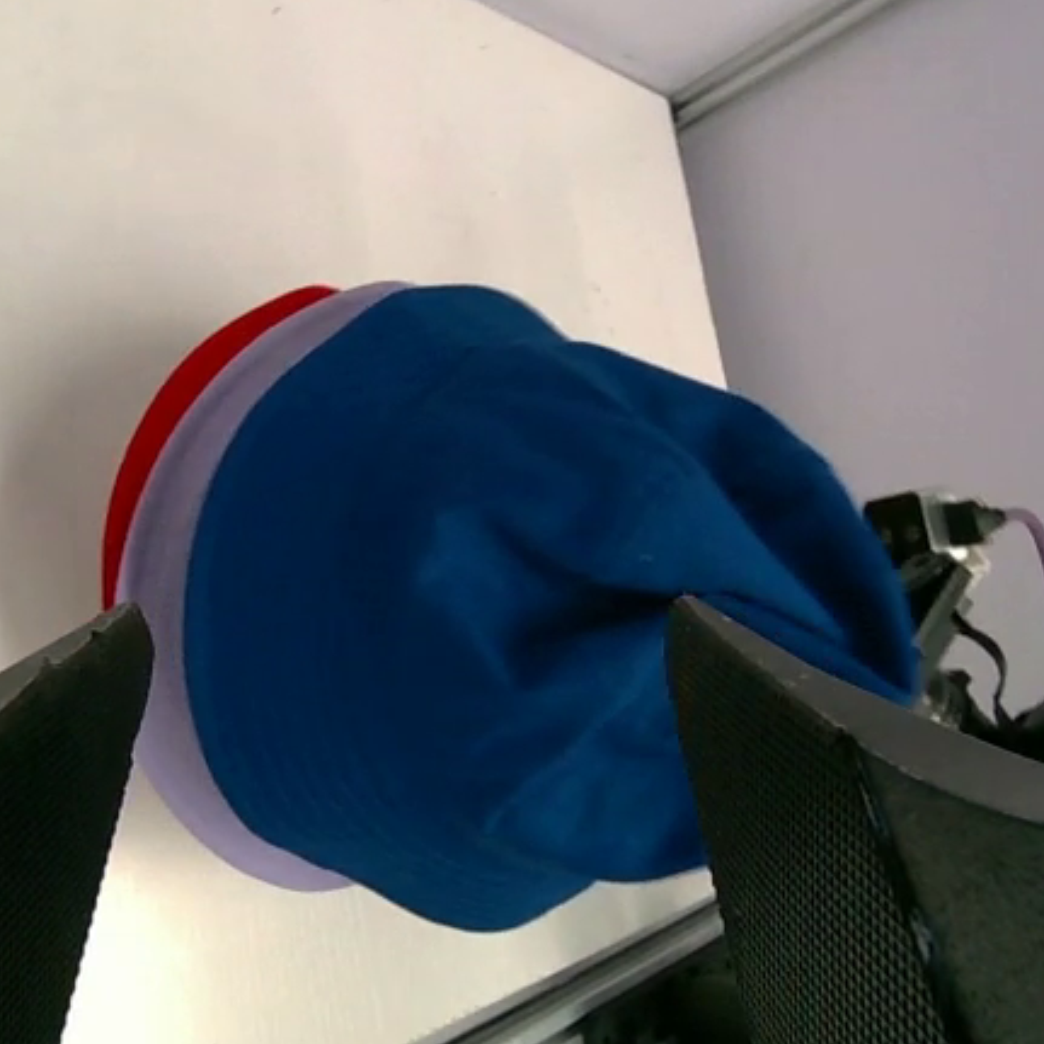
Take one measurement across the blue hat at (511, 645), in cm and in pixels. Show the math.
Physical size ~ 21.3 cm
Opposite edges: (392, 281), (590, 884)
Size in the image = sqrt((590 - 392)**2 + (884 - 281)**2) = 635 px
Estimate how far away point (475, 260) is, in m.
0.666
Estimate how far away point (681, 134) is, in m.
0.979
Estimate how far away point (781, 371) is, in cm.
90.2
